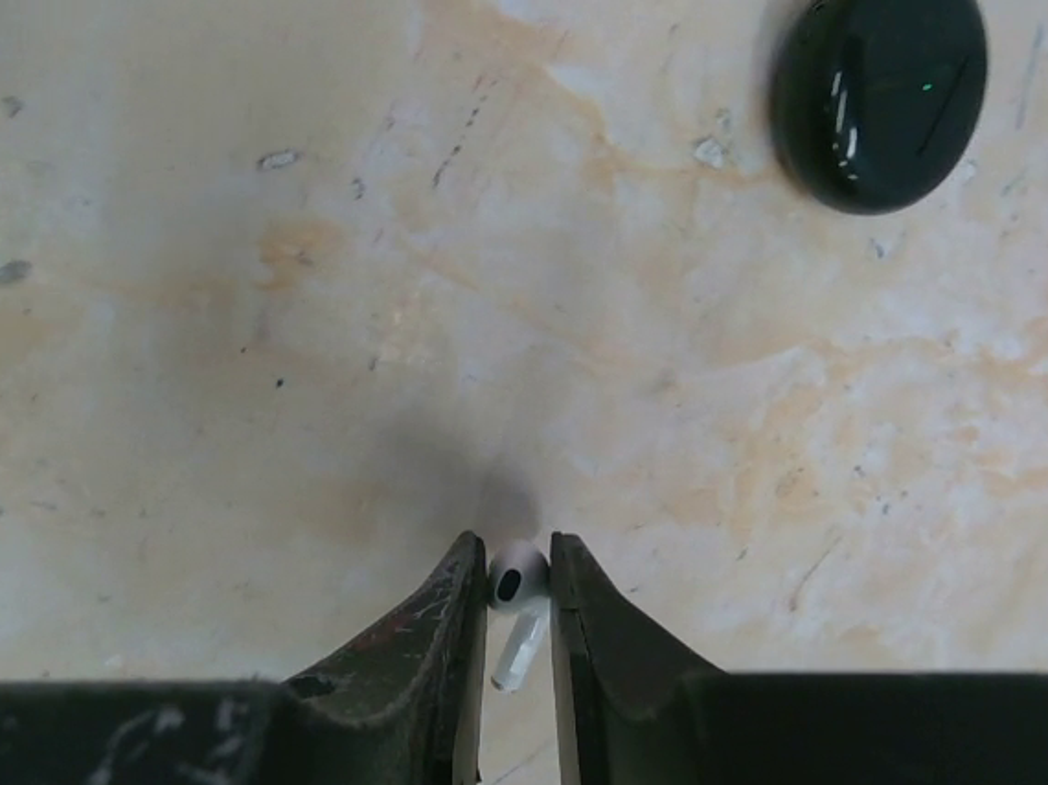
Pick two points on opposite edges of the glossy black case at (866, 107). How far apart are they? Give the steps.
Physical size ≈ 4.5 cm
Opposite edges: (771, 107), (980, 107)
Size in the image = 980 − 771 = 209 px
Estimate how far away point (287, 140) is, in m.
0.114
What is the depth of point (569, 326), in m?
0.147
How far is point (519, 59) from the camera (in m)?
0.126
